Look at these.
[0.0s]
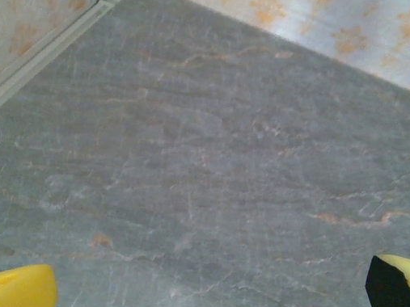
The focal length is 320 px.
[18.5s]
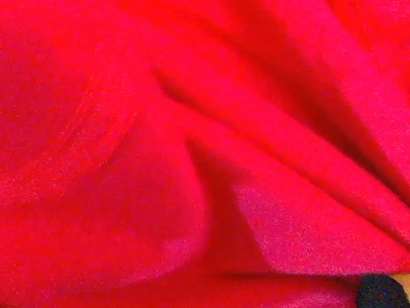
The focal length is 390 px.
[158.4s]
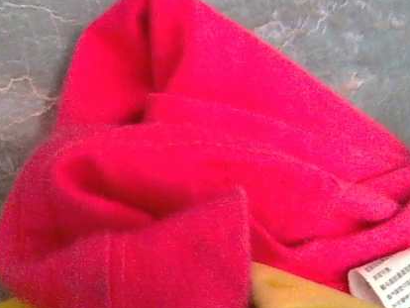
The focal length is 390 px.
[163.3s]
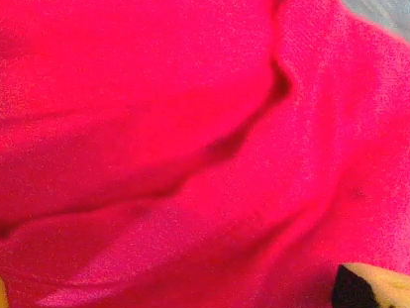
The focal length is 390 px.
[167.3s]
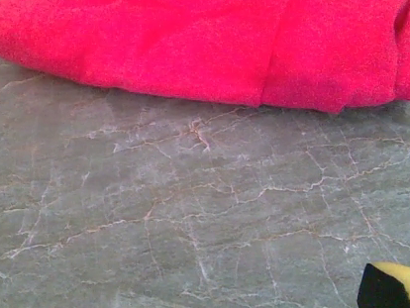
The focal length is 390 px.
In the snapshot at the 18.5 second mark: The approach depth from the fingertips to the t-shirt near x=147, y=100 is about one centimetre.
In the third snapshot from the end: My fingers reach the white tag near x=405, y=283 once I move seven centimetres right, one centimetre down and one centimetre forward.
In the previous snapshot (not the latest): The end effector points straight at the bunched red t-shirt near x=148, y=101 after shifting one centimetre left and three centimetres up.
